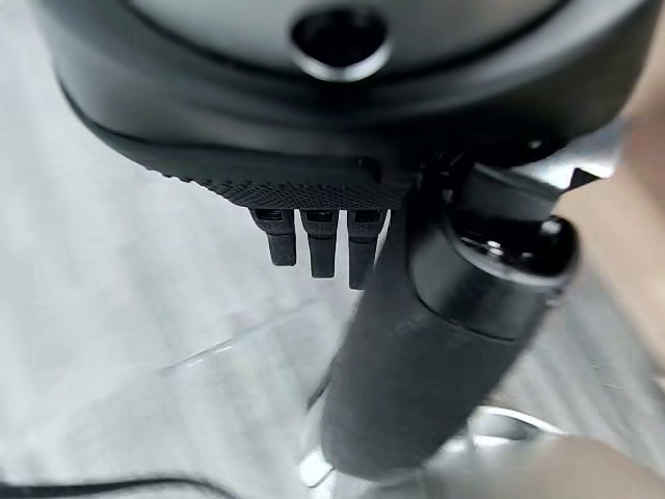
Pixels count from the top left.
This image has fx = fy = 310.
Compared with the surface at [171, 68], is the surface at [168, 426] farther from the camera? Return a boolean.
True

I want to know how far the surface at [153, 436] is from the camera. (Unit: centimetres) Roughly is fine. Say it as you would aloud.
Fifty-four centimetres.

what is distance of the surface at [268, 443] to the camera
(Unit: centimetres) Roughly is fine. Say it as you would aloud.
Fifty-three centimetres.

If I'm looking through this camera, how far away is the surface at [609, 276] (centimetres)? Roughly is fine. Say it as you would aloud.
Fifty-seven centimetres.

what is distance of the surface at [239, 253] to the camera
(Unit: centimetres) Roughly is fine. Say it as you would aloud.
Fifty-nine centimetres.

I want to know how far the surface at [168, 391] is from the camera. (Unit: centimetres) Roughly is fine. Say it as you would aloud.
Fifty-five centimetres.

